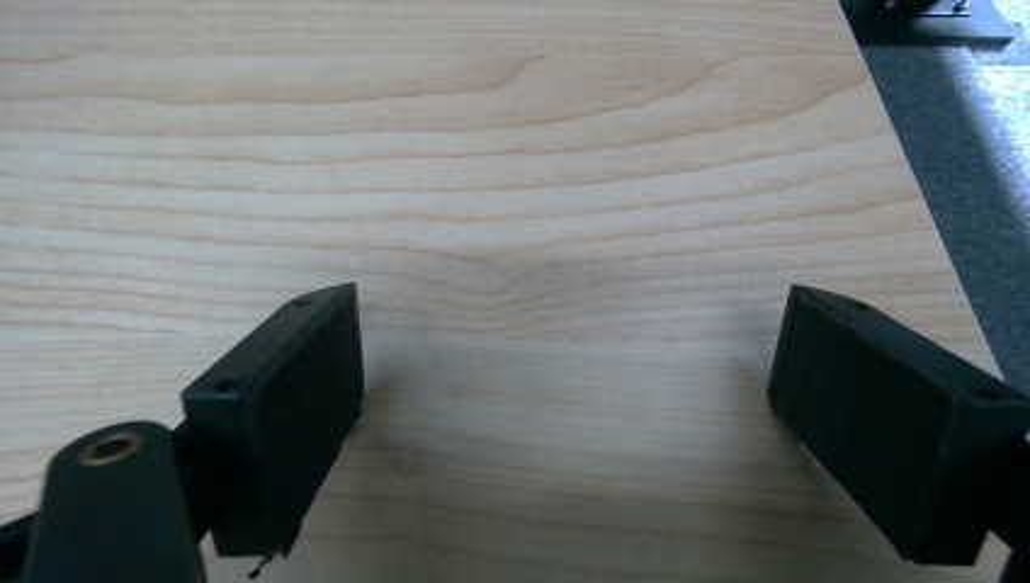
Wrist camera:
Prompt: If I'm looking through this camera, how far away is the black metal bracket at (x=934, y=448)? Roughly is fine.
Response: About 0.07 meters.

